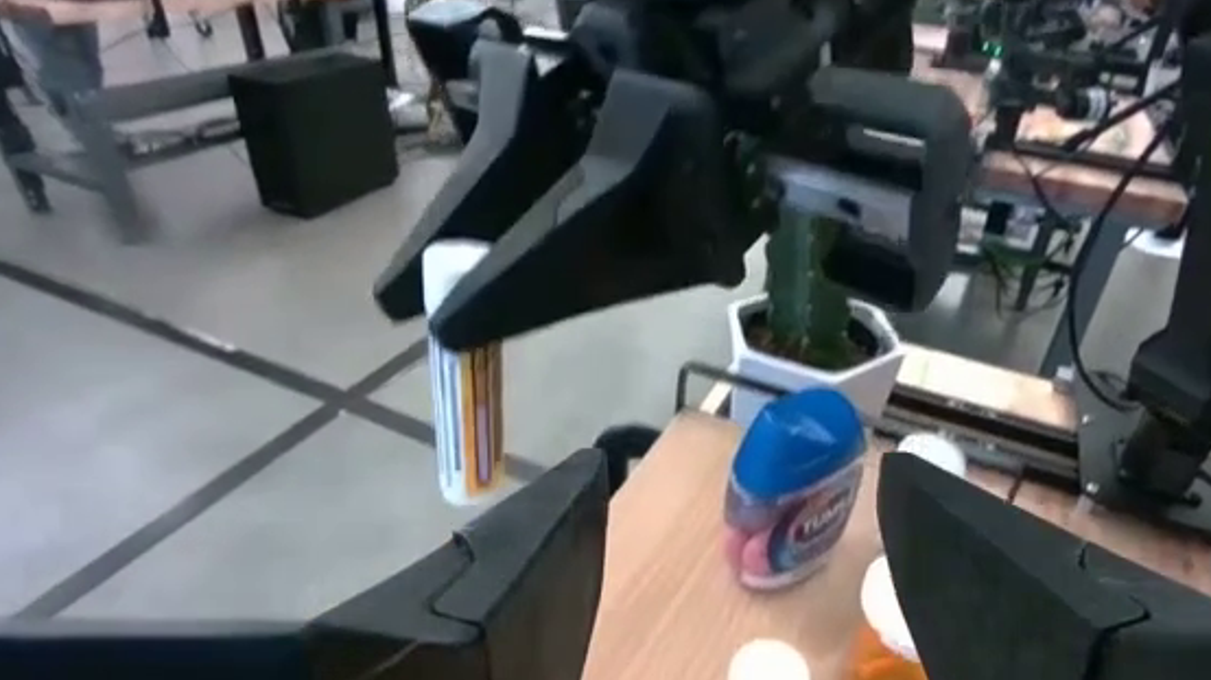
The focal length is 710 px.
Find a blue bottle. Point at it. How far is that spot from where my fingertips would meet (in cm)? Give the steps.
Where the fingertips would meet: pixel (759, 486), depth ~ 11.0 cm
Blue bottle: pixel (798, 464), depth ~ 30.4 cm
Ahead = object depth - fingertip depth = 30.4 - 11.0 = 19.4 cm
Right of the fingertips ~ 3.5 cm
Down from the fingertips ~ 2.5 cm
Distance = sqrt(ahead**2 + right**2 + down**2) = sqrt(19.4**2 + 3.5**2 + 2.5**2) = 19.9 cm
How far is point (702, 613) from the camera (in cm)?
32.4
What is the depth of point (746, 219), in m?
0.199
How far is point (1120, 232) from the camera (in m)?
1.392
